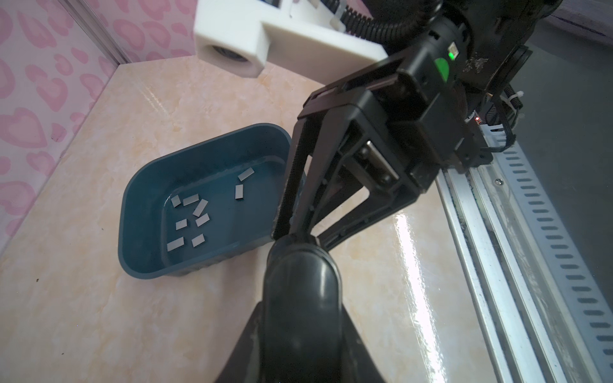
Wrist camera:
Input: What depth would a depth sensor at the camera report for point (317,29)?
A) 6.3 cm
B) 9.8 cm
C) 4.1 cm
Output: B
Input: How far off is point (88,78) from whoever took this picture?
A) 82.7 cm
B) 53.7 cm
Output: B
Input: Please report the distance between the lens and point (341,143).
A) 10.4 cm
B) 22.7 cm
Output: A
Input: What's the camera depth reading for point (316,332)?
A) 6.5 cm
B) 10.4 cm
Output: A
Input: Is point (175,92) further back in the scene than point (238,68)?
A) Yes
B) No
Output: A
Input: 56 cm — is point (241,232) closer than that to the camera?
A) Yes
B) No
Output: A
